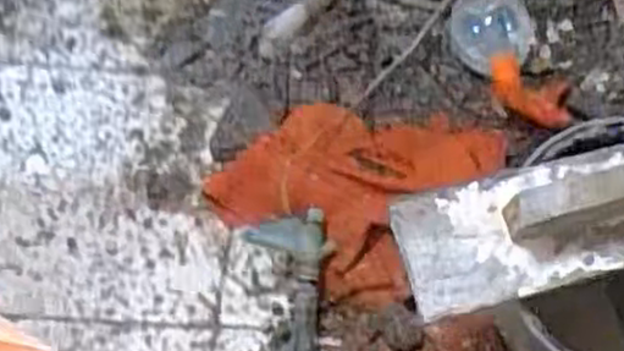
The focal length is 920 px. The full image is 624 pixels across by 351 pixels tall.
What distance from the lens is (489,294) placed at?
692 mm

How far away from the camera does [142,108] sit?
1051 mm

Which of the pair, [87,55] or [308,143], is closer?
[308,143]

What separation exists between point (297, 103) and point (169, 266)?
22.7 cm

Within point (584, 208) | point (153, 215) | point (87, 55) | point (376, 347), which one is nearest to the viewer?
point (584, 208)

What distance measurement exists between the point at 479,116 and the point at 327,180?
18.1 cm

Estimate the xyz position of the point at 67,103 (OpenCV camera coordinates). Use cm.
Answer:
(-26.7, -7.9, 106.5)

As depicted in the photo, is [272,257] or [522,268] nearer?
[522,268]

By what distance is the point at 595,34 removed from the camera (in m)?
1.069

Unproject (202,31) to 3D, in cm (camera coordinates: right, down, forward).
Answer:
(-12.6, -16.8, 110.4)

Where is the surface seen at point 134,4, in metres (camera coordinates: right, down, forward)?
(-0.206, -0.201, 1.127)

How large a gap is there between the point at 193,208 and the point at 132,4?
292 millimetres

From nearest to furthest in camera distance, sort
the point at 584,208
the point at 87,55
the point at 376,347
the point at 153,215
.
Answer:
the point at 584,208, the point at 376,347, the point at 153,215, the point at 87,55

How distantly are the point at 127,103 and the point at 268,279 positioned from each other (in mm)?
274

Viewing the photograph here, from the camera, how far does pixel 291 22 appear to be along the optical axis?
1.083 metres

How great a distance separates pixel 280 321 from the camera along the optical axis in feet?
2.970

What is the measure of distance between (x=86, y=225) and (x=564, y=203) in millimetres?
512

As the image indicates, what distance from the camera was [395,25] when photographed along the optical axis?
1101 mm

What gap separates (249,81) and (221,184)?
137 mm

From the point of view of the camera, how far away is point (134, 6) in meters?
1.125

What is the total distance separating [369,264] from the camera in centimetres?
90.0

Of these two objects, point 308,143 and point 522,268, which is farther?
point 308,143

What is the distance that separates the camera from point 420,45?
3.431 feet
